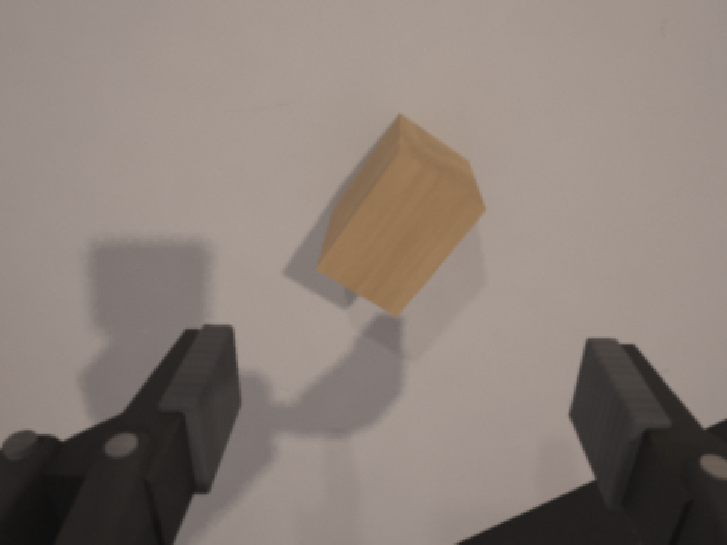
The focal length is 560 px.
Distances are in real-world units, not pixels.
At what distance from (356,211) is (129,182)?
0.106 meters

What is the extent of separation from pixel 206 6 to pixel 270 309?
0.120m

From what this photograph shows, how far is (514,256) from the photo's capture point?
225mm

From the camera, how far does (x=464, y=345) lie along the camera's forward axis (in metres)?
0.247

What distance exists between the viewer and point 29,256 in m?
0.239

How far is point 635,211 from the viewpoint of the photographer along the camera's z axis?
0.698ft

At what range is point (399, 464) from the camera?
0.283 meters

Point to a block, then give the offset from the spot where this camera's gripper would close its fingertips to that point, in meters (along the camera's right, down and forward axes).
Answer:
(400, 217), offset (0.002, -0.038, 0.047)

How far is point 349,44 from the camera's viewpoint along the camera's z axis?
0.191 m

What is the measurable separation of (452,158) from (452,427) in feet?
0.456

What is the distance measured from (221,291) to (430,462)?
0.136m

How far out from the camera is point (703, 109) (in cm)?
19.4

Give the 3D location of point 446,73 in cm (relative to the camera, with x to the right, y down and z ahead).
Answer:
(2.9, -6.9, 19.4)

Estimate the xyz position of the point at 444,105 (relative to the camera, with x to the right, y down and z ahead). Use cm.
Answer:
(2.9, -6.0, 19.9)

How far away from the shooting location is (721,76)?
7.42 inches
